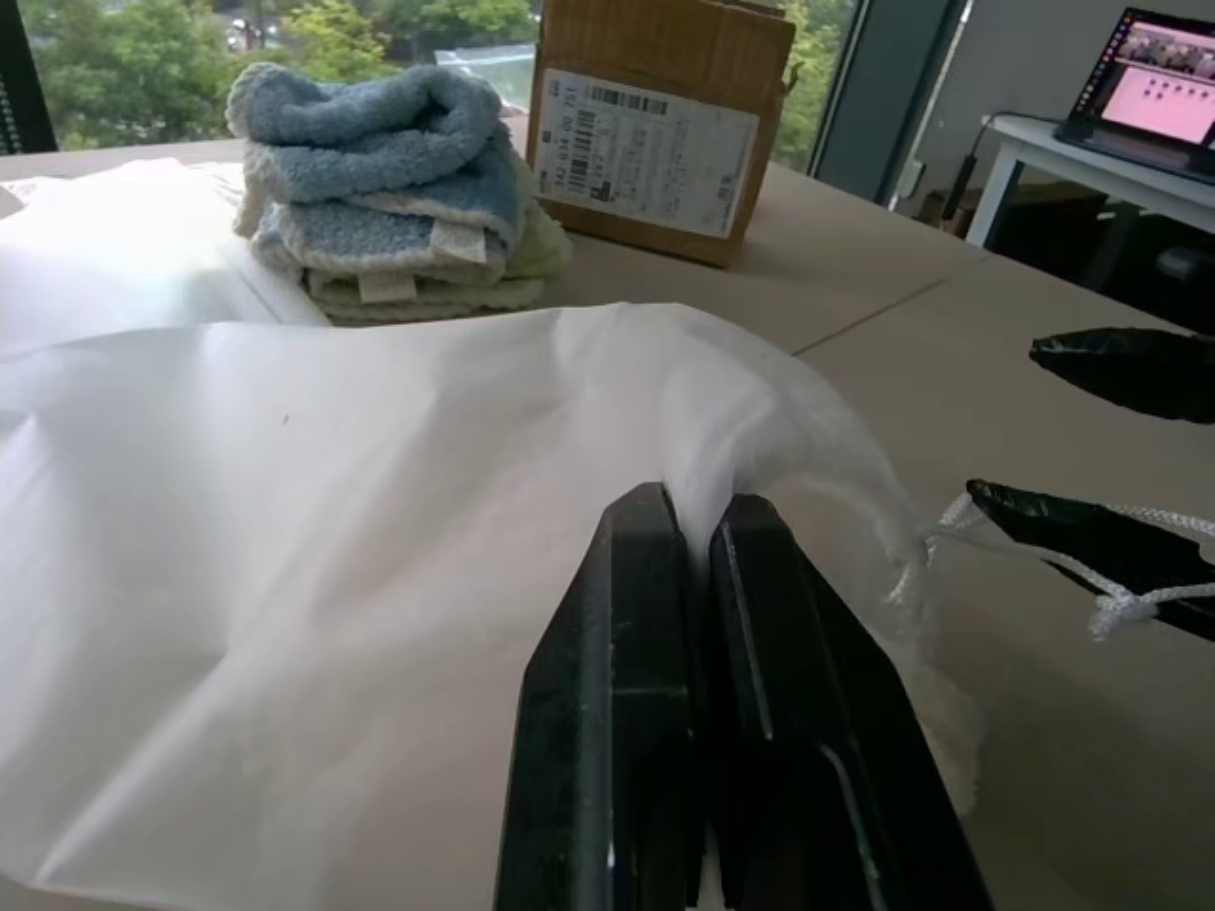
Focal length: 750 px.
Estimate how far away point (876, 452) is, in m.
0.112
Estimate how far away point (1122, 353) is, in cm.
18.5
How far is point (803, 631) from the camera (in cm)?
6.5
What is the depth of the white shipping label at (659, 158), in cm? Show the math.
Real size ≈ 12.1 cm
Endpoints: (539, 130), (742, 178)
Size in pixels = √((742 − 539)² + (178 − 130)²) = 209 px
Distance from the camera = focal length × real size ÷ size in pixels = 750 × 12.1 ÷ 209 = 43.4 cm
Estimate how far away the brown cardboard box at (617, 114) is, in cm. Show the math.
Real size ≈ 13.7 cm
Endpoints: (532, 99), (771, 142)
Size in pixels = √((771 − 532)² + (142 − 99)²) = 243 px
Distance from the camera = focal length × real size ÷ size in pixels = 750 × 13.7 ÷ 243 = 42.3 cm
